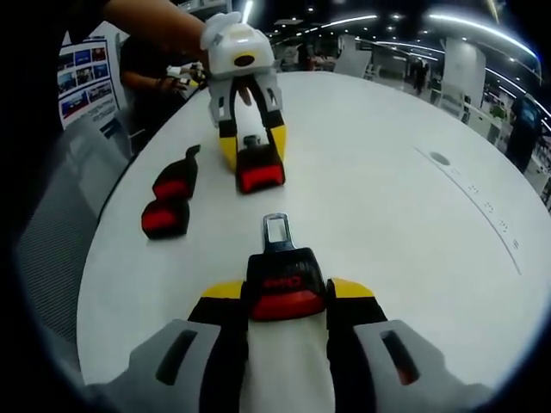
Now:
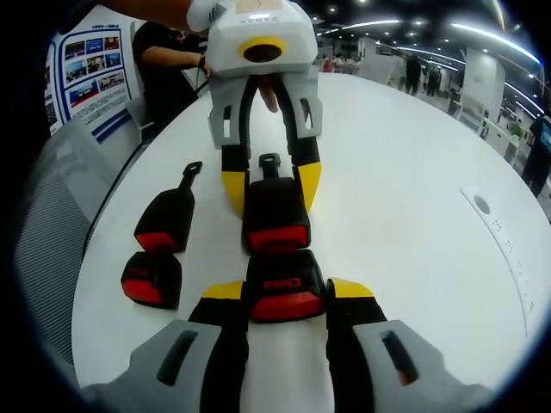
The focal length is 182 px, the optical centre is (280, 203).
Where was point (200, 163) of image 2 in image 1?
[198, 146]
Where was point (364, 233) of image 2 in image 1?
[324, 173]
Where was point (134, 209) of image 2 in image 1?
[146, 183]
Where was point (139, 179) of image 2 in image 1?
[146, 164]
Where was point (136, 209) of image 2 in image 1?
[147, 182]
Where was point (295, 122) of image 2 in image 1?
[265, 103]
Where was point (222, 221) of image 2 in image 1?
[219, 176]
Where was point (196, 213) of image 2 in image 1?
[199, 176]
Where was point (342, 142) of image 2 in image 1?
[311, 123]
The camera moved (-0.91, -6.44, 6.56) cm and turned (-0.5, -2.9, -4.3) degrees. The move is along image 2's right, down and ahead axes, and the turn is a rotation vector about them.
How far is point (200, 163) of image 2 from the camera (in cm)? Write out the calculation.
Same point in image 1: (198, 146)
Lens distortion: too large to triangulate
Depth by eye ≈ 25.2 cm
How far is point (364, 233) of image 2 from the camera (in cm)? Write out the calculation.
Same point in image 1: (324, 173)
Lens distortion: too large to triangulate
Depth by eye ≈ 15.9 cm
